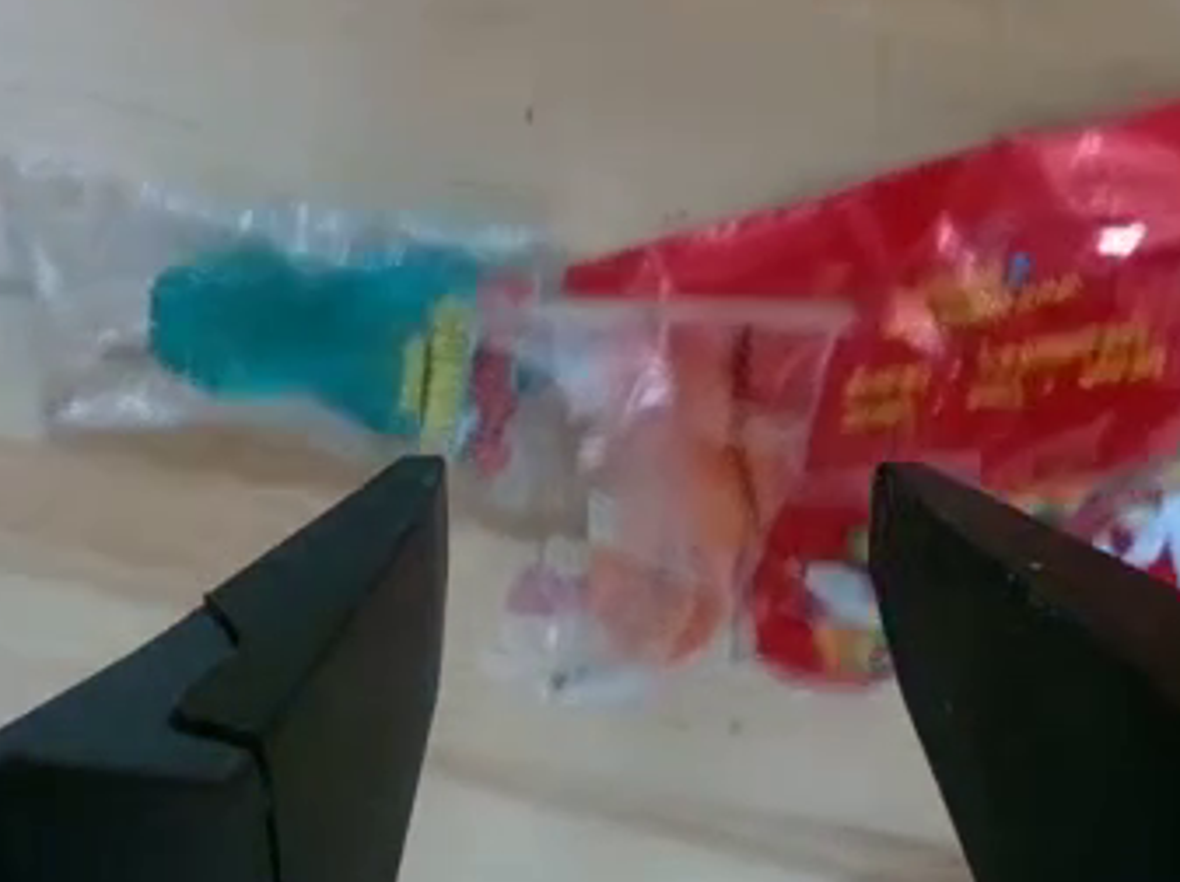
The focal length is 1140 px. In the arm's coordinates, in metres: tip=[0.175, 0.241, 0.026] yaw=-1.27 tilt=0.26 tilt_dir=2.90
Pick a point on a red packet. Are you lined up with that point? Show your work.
Red packet: pixel (1115, 463)
Where the gripper would land: (702, 393)
Offset right in the image ≈ 0.043 m
Offset up in the image ≈ -0.001 m
Image right, in the arm's axes = (cos(yaw), sin(yaw)) = (cos(-1.27), sin(-1.27)) = (0.296, -0.955)
Image up, in the arm's axes = (-sin(yaw), cos(yaw)) = (0.955, 0.296)
Move = offset right × image right + offset up × image up = 0.043 × (0.296, -0.955) + (-0.001) × (0.955, 0.296) = (0.012, -0.041) m
Target = tip + move = (0.175, 0.241) + (0.012, -0.041) = (0.187, 0.200) m
Distance to move = √(0.012² + (-0.041)²) = 0.043 m
Lined up (within 0.02 m)? 0.043 ≥ 0.02, so no
